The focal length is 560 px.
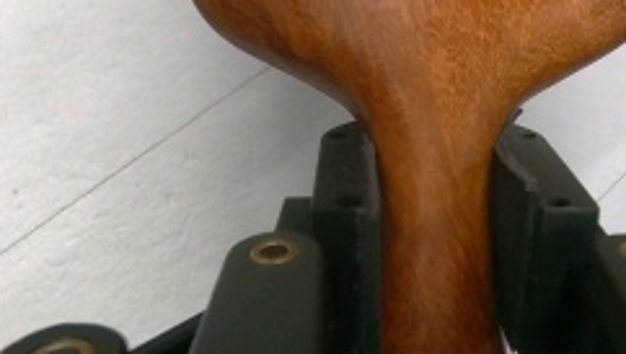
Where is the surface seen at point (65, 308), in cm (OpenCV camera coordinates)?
(-6.1, 3.3, 14.7)

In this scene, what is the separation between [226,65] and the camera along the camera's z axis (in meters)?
0.169

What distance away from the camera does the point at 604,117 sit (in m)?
0.165

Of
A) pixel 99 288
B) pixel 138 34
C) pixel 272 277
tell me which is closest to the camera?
pixel 272 277

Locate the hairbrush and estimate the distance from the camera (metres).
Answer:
(430,107), 0.085 metres

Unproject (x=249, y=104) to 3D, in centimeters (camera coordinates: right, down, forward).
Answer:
(-1.7, -2.0, 16.5)

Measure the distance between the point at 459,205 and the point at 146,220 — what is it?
0.095 metres

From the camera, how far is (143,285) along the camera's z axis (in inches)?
5.85

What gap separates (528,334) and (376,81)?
0.145 ft

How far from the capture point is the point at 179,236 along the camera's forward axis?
15.3 centimetres

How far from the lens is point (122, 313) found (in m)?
0.146

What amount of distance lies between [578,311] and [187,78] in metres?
0.128

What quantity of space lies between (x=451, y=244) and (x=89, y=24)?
0.434 feet

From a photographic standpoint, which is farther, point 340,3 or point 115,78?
point 115,78

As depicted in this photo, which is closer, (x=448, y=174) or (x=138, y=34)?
(x=448, y=174)

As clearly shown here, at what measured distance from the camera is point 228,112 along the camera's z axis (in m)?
0.165

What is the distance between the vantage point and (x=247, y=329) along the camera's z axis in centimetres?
6.4

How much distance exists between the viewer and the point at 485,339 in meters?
0.079
